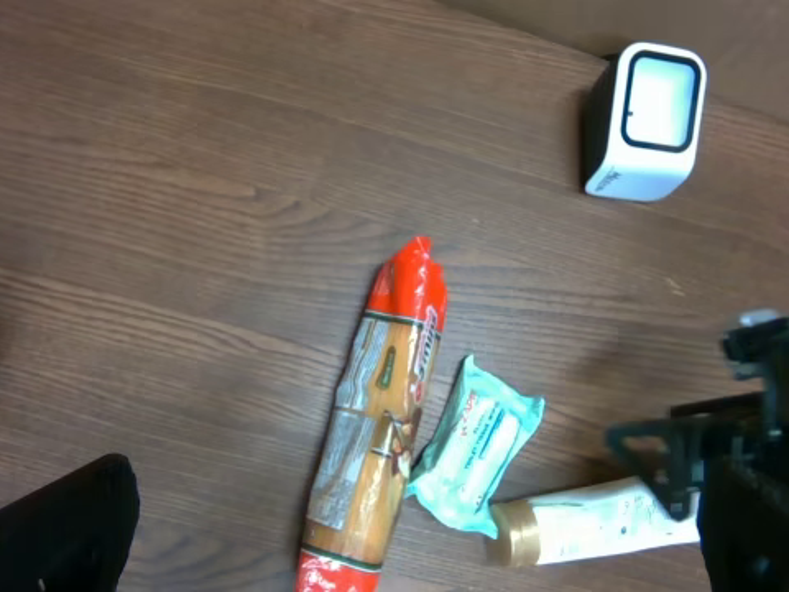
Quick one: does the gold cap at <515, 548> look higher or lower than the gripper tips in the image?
Lower.
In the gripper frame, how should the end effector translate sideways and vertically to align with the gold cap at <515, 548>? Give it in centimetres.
Right by 8.1cm and down by 28.2cm.
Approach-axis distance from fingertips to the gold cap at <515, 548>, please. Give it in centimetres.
21.3cm.
